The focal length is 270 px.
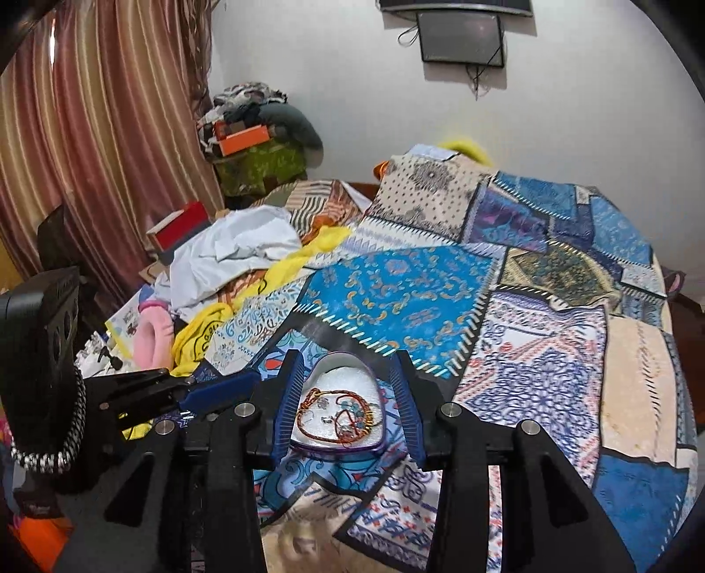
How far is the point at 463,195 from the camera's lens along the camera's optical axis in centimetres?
54.8

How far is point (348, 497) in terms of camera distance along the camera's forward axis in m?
0.155

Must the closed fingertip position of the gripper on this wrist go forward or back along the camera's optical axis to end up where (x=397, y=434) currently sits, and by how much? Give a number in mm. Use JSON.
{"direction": "forward", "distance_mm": 87}

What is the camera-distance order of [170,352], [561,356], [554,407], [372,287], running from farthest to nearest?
1. [170,352]
2. [372,287]
3. [561,356]
4. [554,407]

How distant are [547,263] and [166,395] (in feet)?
1.697

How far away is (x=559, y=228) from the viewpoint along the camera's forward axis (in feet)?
1.578

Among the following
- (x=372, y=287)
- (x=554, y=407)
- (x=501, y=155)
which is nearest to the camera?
(x=554, y=407)

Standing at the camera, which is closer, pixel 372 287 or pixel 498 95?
pixel 372 287

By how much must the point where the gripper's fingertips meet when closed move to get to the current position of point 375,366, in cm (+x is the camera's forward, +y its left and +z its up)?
(14.8, -3.2, -4.2)

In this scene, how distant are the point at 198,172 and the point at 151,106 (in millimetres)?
609

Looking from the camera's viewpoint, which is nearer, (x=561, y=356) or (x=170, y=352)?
(x=561, y=356)

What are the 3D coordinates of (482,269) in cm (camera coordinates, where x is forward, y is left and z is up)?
(38.9, -21.9, 3.5)

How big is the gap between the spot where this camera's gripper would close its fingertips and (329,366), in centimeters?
13.5

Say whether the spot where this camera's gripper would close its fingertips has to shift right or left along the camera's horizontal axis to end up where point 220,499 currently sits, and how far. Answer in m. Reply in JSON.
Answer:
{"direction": "left", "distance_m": 0.028}

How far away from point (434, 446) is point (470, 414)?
18 millimetres

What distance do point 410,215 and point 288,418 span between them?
1.823 ft

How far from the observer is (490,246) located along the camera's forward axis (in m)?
0.427

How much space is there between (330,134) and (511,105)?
1.087 metres

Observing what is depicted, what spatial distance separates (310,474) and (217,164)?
1.790 m

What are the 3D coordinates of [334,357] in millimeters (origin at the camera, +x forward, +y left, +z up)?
(256, 9, -63)

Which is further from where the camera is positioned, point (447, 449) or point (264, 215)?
point (264, 215)

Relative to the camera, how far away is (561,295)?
0.990 ft

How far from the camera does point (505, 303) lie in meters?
0.291

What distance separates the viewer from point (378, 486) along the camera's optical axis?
6.08 inches

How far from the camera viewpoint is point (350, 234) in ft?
1.986

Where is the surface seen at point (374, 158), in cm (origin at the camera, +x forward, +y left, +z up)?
(148.7, -18.3, 79.9)

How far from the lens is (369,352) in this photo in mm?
290
